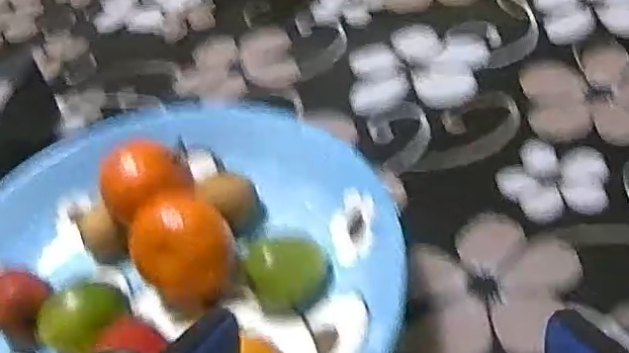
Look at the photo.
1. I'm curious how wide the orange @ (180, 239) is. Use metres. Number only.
0.043
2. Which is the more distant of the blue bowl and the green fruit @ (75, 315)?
blue bowl
